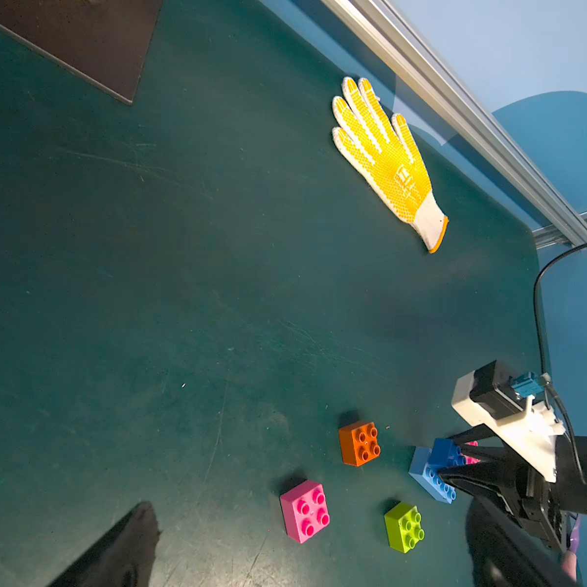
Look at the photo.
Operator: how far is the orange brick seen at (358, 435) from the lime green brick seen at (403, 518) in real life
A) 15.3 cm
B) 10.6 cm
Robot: B) 10.6 cm
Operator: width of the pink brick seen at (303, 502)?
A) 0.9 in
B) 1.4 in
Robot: B) 1.4 in
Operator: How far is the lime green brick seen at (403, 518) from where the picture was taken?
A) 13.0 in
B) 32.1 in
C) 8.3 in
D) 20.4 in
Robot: A) 13.0 in
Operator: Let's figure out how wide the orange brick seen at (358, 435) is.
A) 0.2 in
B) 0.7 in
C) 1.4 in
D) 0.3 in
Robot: C) 1.4 in
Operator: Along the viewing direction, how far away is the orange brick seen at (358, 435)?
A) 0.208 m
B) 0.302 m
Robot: B) 0.302 m
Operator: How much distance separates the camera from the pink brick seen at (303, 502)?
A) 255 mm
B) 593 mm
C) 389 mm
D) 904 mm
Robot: A) 255 mm
